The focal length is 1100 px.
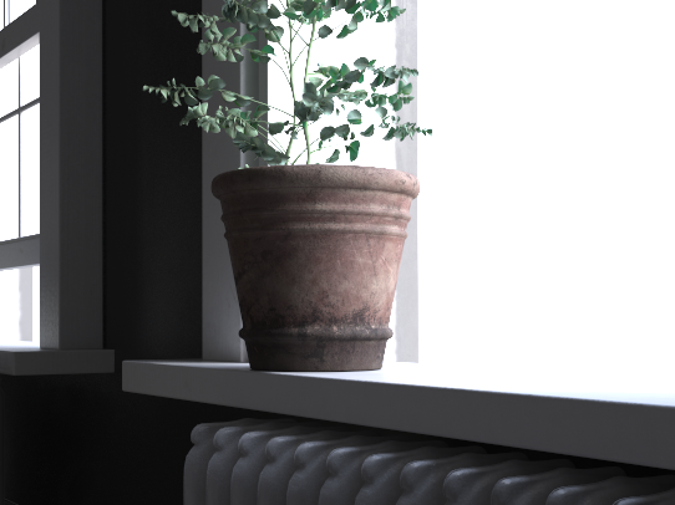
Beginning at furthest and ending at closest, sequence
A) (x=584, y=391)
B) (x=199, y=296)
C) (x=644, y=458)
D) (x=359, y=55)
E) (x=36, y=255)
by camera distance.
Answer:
(x=36, y=255) → (x=199, y=296) → (x=359, y=55) → (x=584, y=391) → (x=644, y=458)

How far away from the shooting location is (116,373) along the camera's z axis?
10.4ft

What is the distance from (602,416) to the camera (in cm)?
122

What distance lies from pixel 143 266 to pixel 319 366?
4.25ft

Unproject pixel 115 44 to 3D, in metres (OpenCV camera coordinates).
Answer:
(-0.65, -0.60, 3.25)

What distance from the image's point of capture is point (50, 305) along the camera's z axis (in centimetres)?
326

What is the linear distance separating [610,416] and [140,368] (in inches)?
51.4

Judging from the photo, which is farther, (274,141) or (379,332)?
(274,141)

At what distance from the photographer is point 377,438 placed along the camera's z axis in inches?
66.6

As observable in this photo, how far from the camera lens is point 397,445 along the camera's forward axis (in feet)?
5.23

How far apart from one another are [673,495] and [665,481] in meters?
0.13

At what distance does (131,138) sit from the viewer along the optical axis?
313 cm

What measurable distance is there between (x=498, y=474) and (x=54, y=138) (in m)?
2.26

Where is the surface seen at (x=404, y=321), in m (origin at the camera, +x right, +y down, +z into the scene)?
(0.15, 0.16, 2.53)

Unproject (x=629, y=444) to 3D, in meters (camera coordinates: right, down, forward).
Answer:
(0.32, 0.21, 1.19)

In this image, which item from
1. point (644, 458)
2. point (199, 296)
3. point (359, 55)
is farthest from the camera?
point (199, 296)

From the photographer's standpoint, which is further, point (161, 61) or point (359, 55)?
point (161, 61)

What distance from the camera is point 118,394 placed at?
125 inches

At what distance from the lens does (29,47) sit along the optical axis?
3.69m

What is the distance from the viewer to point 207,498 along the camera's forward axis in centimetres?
182

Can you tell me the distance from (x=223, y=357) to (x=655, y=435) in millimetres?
1302

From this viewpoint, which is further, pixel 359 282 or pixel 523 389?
pixel 359 282

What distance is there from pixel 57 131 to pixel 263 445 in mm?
1753
